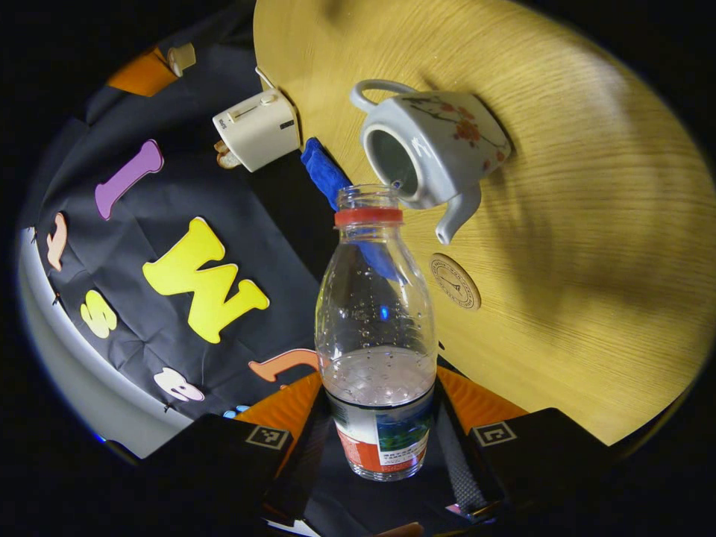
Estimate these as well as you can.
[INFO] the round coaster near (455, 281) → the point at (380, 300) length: 29.3cm
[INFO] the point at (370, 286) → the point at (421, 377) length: 5.0cm
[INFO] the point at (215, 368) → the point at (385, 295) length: 82.1cm
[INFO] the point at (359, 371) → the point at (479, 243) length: 21.5cm
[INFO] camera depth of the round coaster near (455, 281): 34.5cm
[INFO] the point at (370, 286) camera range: 9.0cm
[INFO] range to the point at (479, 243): 23.5cm
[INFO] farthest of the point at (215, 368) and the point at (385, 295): The point at (215, 368)
